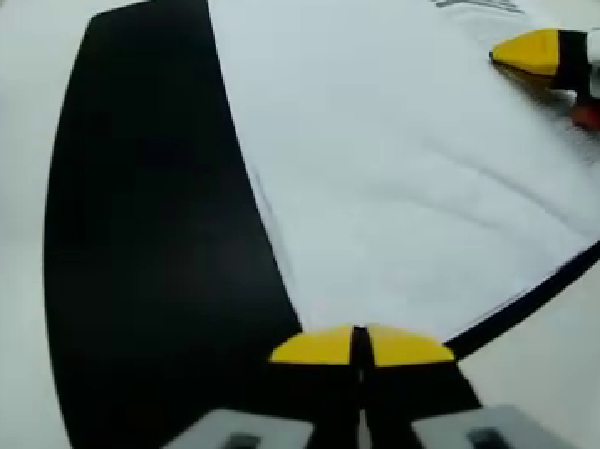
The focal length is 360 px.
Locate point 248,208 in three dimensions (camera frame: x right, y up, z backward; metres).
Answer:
(-0.023, 0.007, -0.155)

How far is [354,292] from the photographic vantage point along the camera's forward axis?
13.5 cm

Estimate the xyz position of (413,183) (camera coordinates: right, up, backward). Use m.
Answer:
(0.053, 0.019, -0.159)

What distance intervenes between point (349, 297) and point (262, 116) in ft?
0.339

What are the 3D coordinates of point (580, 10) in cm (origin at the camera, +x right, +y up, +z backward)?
(41.9, 31.1, -33.1)

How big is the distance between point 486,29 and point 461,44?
49 millimetres

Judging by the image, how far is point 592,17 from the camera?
0.327 metres

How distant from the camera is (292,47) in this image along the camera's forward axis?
0.210 meters

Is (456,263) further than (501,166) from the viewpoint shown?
No

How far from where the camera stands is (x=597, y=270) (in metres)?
0.141

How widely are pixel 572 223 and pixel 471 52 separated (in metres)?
0.147

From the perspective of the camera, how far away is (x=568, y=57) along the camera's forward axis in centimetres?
14.4

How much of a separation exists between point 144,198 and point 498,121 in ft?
0.654

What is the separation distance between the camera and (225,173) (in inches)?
6.44

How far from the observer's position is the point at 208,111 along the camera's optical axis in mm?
182

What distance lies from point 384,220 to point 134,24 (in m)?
0.243

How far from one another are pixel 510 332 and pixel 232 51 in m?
0.225

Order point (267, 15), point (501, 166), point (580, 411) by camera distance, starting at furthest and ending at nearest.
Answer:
point (267, 15), point (501, 166), point (580, 411)

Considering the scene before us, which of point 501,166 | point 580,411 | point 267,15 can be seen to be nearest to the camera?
point 580,411

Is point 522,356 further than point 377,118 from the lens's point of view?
No

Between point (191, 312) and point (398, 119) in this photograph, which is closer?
point (191, 312)

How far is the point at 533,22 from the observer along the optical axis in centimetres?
25.6

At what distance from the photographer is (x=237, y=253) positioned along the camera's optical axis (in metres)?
0.145
